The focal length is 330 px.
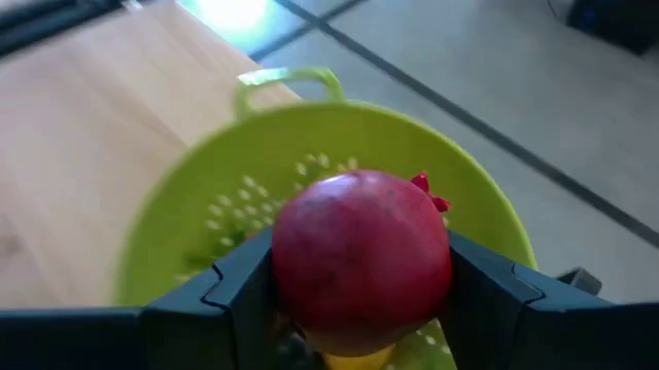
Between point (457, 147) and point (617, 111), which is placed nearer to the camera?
point (457, 147)

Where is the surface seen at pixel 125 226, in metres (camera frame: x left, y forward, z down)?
(0.120, 0.199, 0.025)

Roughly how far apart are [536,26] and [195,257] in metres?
2.530

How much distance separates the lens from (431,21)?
200.3 cm

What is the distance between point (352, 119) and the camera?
0.535ft

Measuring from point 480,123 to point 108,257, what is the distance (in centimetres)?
168.2

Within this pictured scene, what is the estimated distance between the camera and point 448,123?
62.34 inches

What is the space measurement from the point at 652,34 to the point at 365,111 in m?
2.643

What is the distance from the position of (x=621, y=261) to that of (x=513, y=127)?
69.4 centimetres

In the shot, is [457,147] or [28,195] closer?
[457,147]

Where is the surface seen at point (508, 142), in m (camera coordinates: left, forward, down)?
(-0.850, 1.543, -0.200)

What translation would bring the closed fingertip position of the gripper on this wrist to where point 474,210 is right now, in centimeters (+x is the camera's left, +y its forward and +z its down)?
(-5.5, 3.8, -0.7)

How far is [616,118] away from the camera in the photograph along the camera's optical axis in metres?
1.655

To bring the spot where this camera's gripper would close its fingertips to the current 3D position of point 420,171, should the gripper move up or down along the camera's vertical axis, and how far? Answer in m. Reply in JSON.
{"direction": "up", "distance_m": 0.025}

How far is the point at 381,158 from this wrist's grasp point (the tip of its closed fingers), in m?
0.071

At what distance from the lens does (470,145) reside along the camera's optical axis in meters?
1.522

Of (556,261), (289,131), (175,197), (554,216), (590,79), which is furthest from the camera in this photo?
(590,79)

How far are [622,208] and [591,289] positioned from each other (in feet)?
5.442

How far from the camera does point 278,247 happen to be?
82mm

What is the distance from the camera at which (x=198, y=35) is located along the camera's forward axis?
29.2 cm

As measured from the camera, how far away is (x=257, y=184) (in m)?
0.163

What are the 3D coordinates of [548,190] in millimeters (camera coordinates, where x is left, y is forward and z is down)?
(-951, 1413, 23)

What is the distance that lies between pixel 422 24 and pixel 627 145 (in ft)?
4.009

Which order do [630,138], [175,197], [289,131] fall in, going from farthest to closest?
1. [630,138]
2. [289,131]
3. [175,197]

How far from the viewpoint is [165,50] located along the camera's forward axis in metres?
0.281

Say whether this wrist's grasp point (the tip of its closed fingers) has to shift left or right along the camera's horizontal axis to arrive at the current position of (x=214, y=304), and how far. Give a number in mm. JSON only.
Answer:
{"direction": "left", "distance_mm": 30}

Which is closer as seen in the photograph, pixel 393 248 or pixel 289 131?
pixel 393 248
